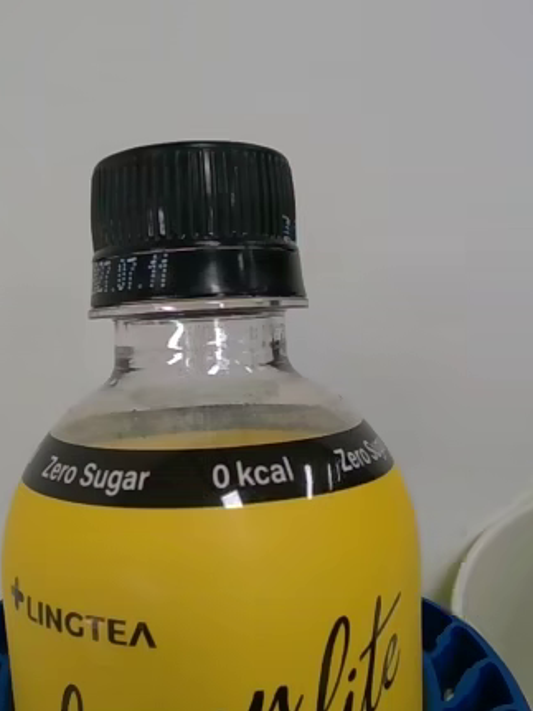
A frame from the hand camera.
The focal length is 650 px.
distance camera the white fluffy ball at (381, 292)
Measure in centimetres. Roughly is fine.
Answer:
I can't find the white fluffy ball in this picture.
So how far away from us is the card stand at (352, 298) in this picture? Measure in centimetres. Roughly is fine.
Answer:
I can't tell, because I don't see any card stand.
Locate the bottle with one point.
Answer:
(213, 644)
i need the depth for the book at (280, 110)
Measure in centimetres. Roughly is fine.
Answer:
This image doesn't seem to have a book in it.
